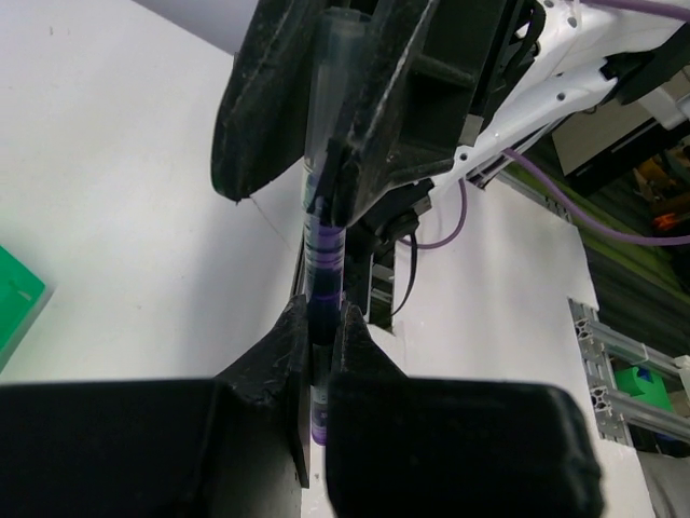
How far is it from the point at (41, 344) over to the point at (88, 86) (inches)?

11.4 inches

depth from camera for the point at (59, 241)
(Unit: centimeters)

36.8 centimeters

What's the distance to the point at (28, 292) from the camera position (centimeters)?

30.5 centimeters

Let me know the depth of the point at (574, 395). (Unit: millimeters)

644 millimeters

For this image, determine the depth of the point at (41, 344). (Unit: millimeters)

326 millimeters

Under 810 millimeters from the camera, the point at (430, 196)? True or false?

true

